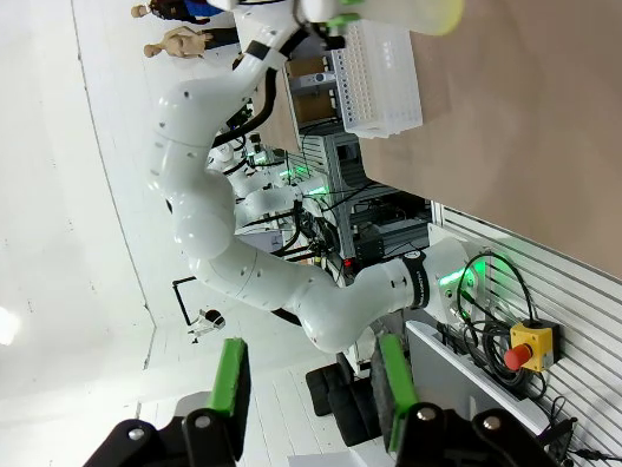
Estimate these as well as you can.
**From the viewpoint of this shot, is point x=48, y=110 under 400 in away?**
yes

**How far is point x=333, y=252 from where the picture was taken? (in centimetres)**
205.4 cm, roughly.

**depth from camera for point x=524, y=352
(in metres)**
Somewhere near 0.645 m.

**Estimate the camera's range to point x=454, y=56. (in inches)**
It's 21.9 in away.

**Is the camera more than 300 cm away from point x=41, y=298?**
yes

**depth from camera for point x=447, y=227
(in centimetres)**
Point x=447, y=227 sits about 96.7 cm away.

